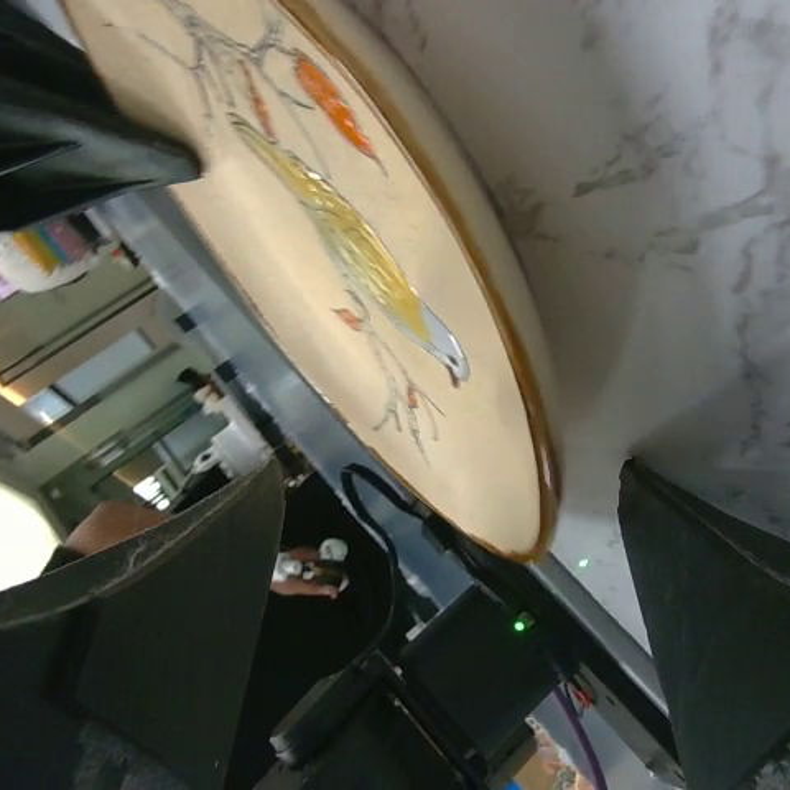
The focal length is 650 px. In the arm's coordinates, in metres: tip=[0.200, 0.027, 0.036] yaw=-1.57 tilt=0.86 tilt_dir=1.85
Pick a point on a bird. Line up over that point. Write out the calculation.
Bird: at (412, 316)
Going straight down, the gripper lands at: (551, 399)
Error right in the picture: about -0.040 m
Error up in the picture: about 0.003 m
Picture right, in the arm's axes = (cos(yaw), sin(yaw)) = (cos(-1.57), sin(-1.57)) = (0.001, -1.000)
Picture up, in the arm's axes = (-sin(yaw), cos(yaw)) = (1.000, 0.001)
Move = error right * picture right + error up * picture up = -0.040 * (0.001, -1.000) + 0.003 * (1.000, 0.001) = (0.003, 0.040) m
Target = tip + move = (0.200, 0.027) + (0.003, 0.040) = (0.203, 0.067) m
Length of the move = sqrt(0.003^2 + 0.040^2) = 0.040 m
Lined up already (within 0.02 m)? 0.040 >= 0.02, so no
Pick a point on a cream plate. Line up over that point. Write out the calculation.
Cream plate: at (341, 206)
Going straight down, the gripper lands at: (551, 399)
Error right in the picture: about -0.067 m
Error up in the picture: about 0.022 m
Picture right, in the arm's axes = (cos(yaw), sin(yaw)) = (cos(-1.57), sin(-1.57)) = (0.001, -1.000)
Picture up, in the arm's axes = (-sin(yaw), cos(yaw)) = (1.000, 0.001)
Move = error right * picture right + error up * picture up = -0.067 * (0.001, -1.000) + 0.022 * (1.000, 0.001) = (0.022, 0.067) m
Target = tip + move = (0.200, 0.027) + (0.022, 0.067) = (0.222, 0.094) m
Length of the move = sqrt(0.022^2 + 0.067^2) = 0.071 m
Lined up already (within 0.02 m)? 0.071 >= 0.02, so no
